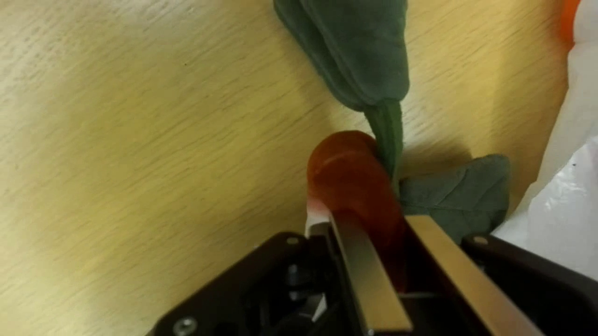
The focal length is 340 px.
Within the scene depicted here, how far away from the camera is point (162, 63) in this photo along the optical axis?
0.636ft

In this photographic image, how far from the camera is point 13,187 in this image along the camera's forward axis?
0.20 metres

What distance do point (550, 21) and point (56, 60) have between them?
286 millimetres

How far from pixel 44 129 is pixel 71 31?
0.191ft

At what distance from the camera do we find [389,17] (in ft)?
0.53

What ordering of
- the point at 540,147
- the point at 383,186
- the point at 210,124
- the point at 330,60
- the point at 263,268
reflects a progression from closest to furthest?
the point at 263,268, the point at 383,186, the point at 330,60, the point at 210,124, the point at 540,147

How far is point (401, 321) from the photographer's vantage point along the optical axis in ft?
0.24

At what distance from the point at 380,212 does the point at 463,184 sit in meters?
0.11

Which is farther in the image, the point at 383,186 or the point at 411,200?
the point at 411,200

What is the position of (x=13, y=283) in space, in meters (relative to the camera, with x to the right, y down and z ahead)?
(-0.183, 0.073, 0.219)

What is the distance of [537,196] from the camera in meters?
0.23

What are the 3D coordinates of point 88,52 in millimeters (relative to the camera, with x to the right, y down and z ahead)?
(-117, -65, 190)

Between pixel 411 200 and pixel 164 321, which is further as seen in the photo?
pixel 411 200

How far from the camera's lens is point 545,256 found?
239mm

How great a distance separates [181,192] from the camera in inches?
8.39

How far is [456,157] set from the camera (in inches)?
8.74

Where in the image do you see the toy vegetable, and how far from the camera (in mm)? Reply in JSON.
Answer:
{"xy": [345, 173], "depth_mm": 144}

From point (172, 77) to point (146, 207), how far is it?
0.08 meters
